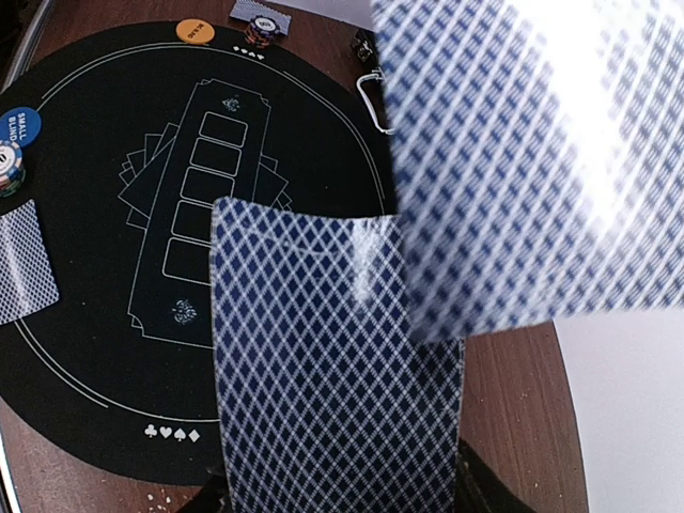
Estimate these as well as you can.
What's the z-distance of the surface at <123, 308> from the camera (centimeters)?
It's about 23.1 centimeters away.
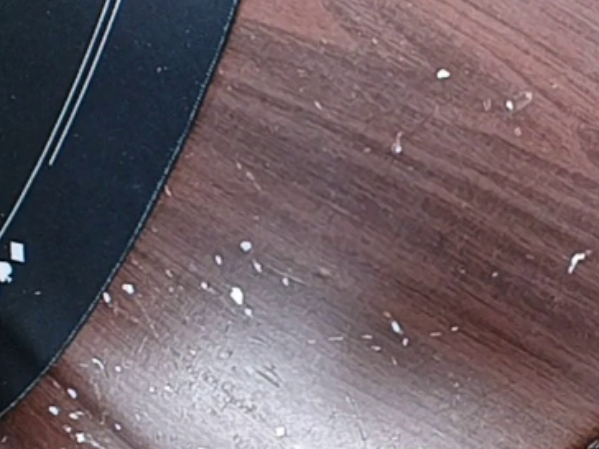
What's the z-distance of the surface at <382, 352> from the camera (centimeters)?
It's about 15.9 centimeters away.
